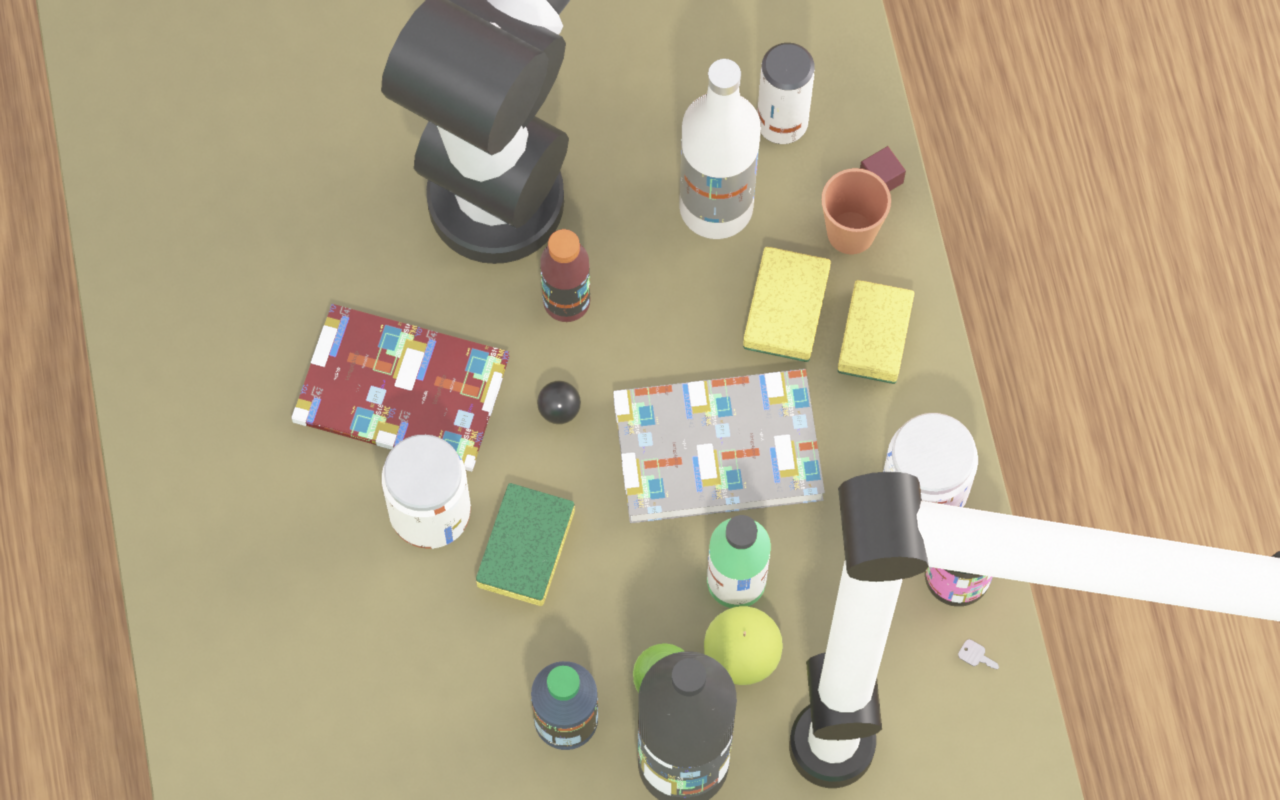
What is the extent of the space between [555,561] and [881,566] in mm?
746

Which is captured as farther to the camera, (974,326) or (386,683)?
(974,326)

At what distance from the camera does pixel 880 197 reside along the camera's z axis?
125.00 inches

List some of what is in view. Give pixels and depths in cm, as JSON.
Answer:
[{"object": "cup", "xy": [854, 209], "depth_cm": 322.6}, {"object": "book", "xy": [399, 383], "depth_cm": 315.4}]

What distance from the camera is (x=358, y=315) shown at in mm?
3180

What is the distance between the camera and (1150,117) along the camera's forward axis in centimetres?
421.1

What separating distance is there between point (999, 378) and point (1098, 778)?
21.20 inches

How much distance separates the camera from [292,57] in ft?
10.812

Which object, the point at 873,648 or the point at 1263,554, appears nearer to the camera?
the point at 873,648

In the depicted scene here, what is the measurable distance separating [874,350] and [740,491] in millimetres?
200

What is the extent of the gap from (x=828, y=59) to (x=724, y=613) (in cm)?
63.3

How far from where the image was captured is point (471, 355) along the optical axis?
3.165 m

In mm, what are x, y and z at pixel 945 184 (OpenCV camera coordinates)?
(405, -285, 4176)

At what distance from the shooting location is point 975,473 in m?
3.136

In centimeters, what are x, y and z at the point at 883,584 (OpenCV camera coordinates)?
(19.0, 14.4, 246.2)

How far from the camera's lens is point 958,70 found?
4235mm

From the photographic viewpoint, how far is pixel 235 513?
3.119 m

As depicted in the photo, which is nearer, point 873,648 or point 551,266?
point 873,648
